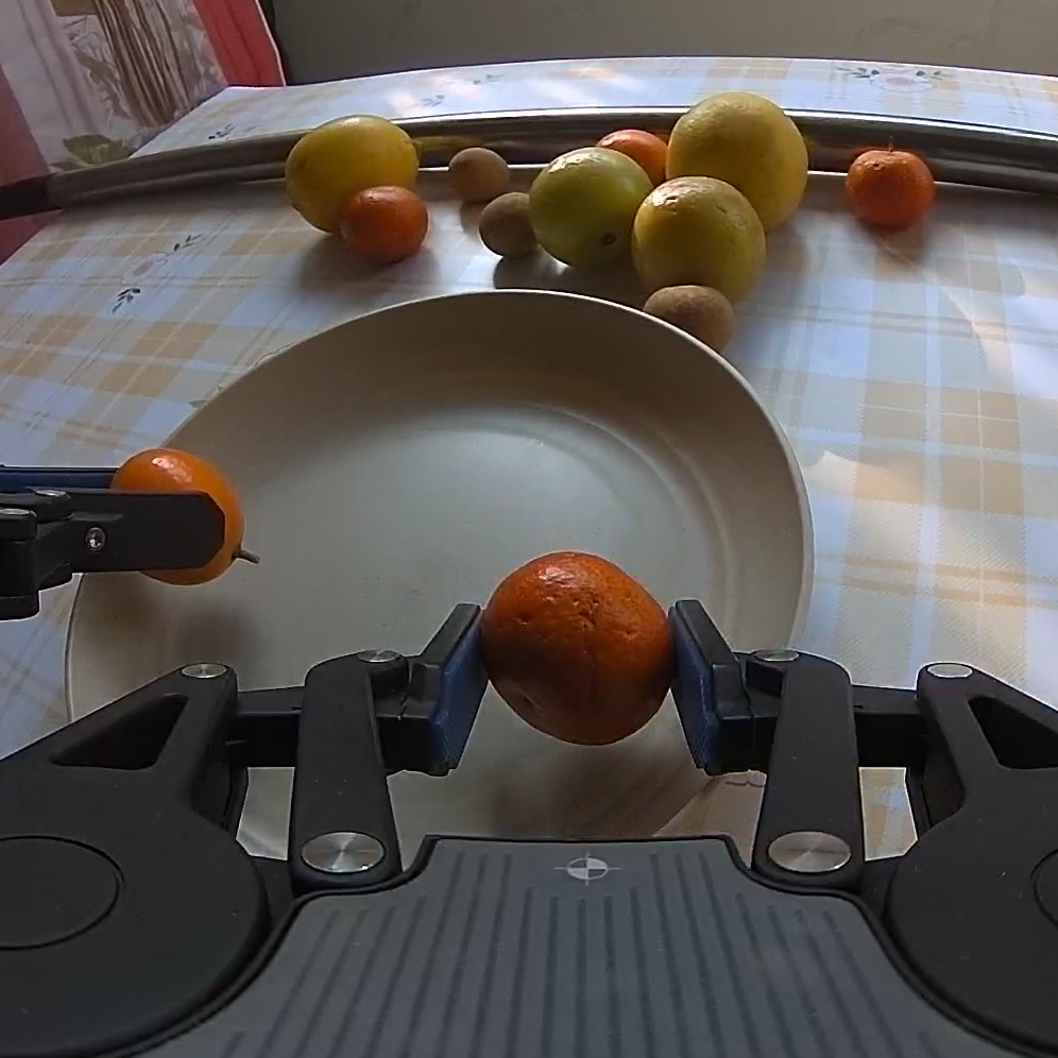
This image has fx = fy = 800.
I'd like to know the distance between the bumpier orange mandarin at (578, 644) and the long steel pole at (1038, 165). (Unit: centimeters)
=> 29.7
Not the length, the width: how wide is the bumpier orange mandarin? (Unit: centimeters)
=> 3.4
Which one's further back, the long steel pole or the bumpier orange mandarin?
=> long steel pole
